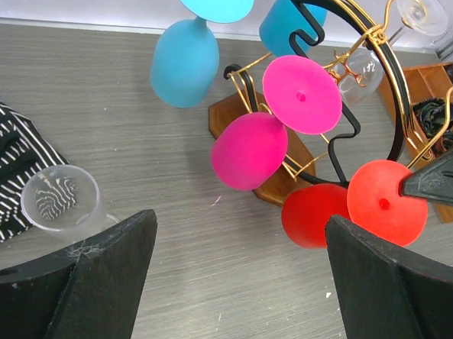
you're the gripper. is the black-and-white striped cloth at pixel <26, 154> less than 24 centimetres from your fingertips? no
